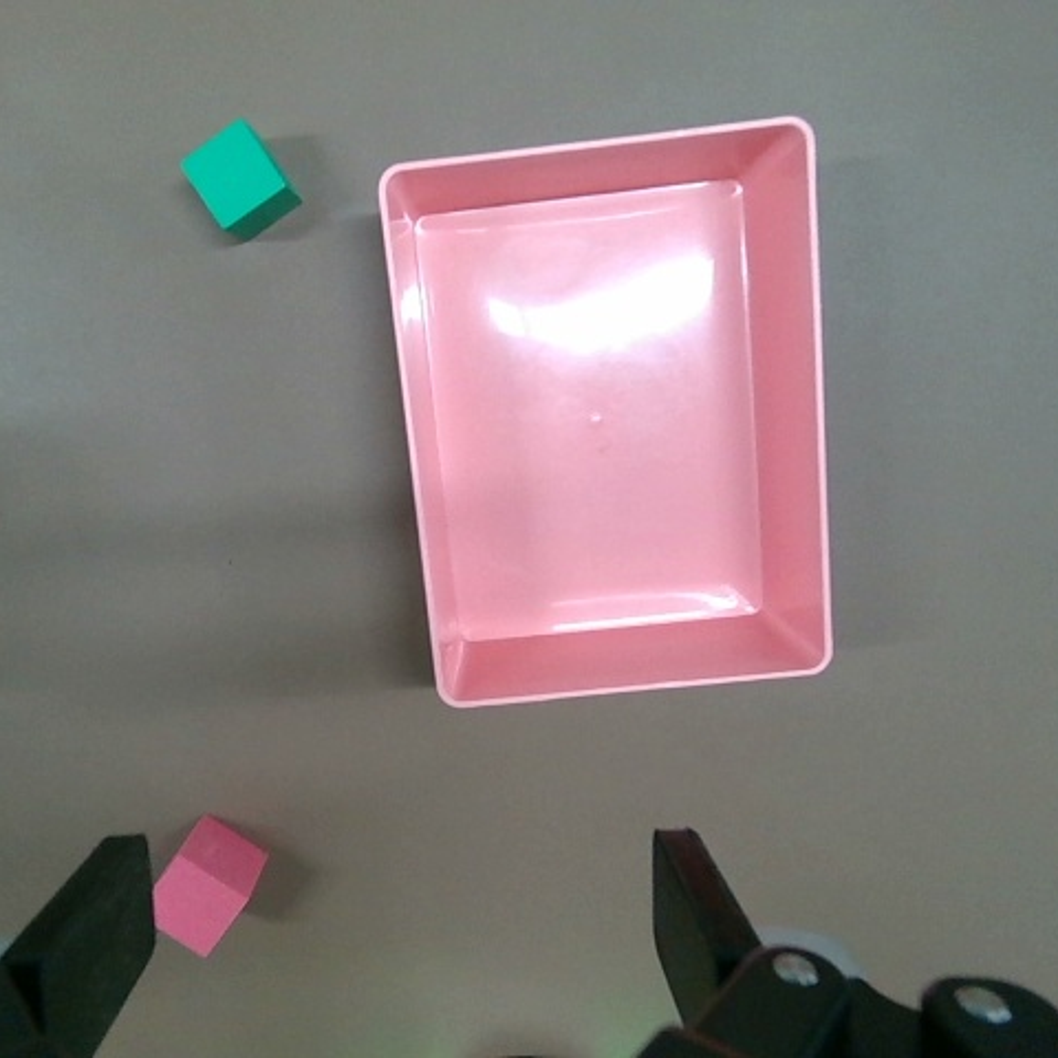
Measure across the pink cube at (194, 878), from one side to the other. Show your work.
Real size ~ 6.2 cm
Opposite edges: (169, 862), (241, 909)
Size in pixels = sqrt((241 - 169)**2 + (909 - 862)**2) = 86 px
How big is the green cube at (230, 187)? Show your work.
Real size ~ 5.2 cm
Opposite edges: (205, 205), (275, 158)
Size in pixels = sqrt((275 - 205)**2 + (205 - 158)**2) = 84 px
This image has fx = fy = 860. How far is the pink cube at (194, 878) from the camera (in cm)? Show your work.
Distance from the camera = focal length * real size / size in pixels = 860 * 6.2 / 86 = 62.0 cm
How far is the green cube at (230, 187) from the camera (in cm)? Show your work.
Distance from the camera = focal length * real size / size in pixels = 860 * 5.2 / 84 = 53.2 cm
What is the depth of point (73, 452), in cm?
61.1
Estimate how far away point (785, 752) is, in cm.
63.1
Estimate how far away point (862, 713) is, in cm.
62.3
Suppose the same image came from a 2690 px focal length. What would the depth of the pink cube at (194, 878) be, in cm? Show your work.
Distance from the camera = focal length * real size / size in pixels = 2690 * 6.2 / 86 = 193.9 cm
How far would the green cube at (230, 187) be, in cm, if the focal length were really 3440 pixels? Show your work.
Distance from the camera = focal length * real size / size in pixels = 3440 * 5.2 / 84 = 213.0 cm
